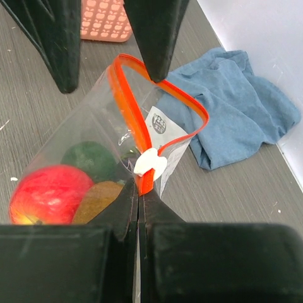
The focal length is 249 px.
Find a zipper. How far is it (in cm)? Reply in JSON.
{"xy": [130, 107], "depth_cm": 14.4}
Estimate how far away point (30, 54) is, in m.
0.446
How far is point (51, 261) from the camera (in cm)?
3.2
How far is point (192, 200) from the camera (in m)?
0.455
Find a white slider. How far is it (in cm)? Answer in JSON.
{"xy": [150, 164], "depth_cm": 12.0}
